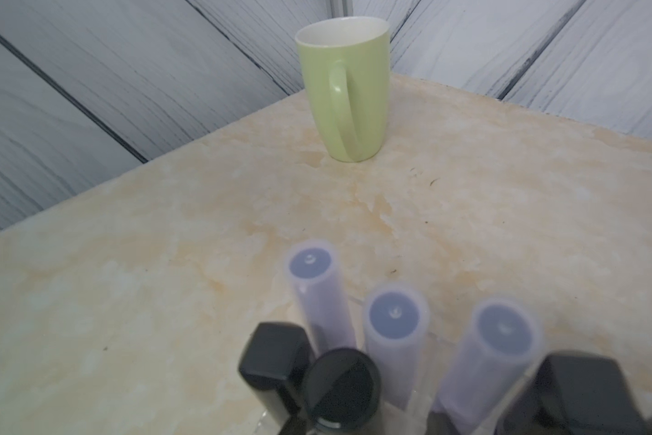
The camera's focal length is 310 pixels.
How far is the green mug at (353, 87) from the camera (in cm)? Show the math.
Real size ~ 7.0 cm
Endpoints: (307, 98), (389, 80)
Size in pixels = sqrt((389 - 307)**2 + (98 - 80)**2) = 84 px
Distance from the camera = focal length * real size / size in pixels = 310 * 7.0 / 84 = 25.8 cm
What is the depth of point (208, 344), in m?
0.189
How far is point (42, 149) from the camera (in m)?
0.314
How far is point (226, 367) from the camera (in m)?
0.178
